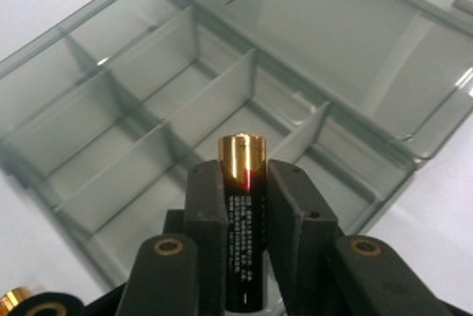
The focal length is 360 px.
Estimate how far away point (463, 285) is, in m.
0.171
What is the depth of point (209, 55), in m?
0.237
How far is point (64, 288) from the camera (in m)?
0.186
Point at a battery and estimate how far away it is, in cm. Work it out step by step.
Pixel: (242, 147)
Edge pixels: (242, 134), (244, 311)
Size in pixels = sqrt((244 - 242)**2 + (311 - 134)**2) = 177 px
True size ~ 4.8 cm
Distance = focal length * true size / size in pixels = 360 * 4.8 / 177 = 9.8 cm
